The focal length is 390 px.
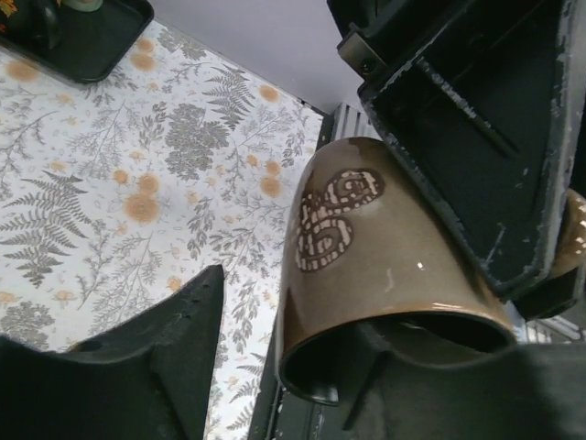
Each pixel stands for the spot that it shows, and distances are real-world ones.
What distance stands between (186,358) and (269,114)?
0.70 m

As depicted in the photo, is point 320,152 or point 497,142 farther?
point 320,152

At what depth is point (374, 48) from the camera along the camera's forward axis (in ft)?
0.46

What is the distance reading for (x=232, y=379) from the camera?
0.50 metres

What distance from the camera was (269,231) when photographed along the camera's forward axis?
63.2cm

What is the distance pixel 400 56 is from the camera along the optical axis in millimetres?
138

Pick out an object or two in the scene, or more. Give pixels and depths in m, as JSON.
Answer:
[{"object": "brown mug", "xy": [373, 257], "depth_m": 0.107}]

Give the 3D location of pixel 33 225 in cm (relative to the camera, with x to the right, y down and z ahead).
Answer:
(-32.0, 0.6, 46.8)

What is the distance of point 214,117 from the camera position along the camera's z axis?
26.87 inches

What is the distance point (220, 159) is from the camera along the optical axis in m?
0.65

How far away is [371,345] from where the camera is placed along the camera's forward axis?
3.08 inches

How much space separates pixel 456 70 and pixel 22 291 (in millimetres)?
488

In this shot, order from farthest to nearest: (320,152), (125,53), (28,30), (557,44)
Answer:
(125,53) → (28,30) → (320,152) → (557,44)

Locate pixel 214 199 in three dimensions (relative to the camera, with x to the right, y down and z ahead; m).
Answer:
(-0.123, -0.032, 0.609)

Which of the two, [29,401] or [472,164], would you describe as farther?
[472,164]

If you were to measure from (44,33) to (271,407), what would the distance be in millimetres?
610

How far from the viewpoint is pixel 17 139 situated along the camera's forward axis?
19.81 inches

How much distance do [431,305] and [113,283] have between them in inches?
18.54
